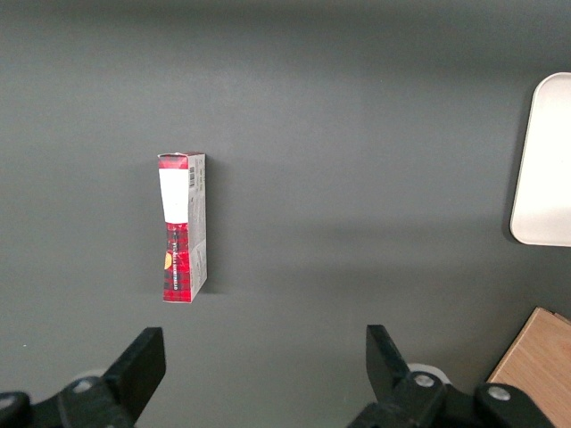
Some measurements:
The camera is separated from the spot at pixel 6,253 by 52.6 cm.
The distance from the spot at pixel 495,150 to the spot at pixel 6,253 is 76.2 cm.
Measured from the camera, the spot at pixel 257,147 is 51.9 cm away.
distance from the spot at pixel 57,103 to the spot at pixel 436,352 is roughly 72.1 cm
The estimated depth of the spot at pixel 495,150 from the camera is 52.3 cm.
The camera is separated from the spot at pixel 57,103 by 50.3 cm.
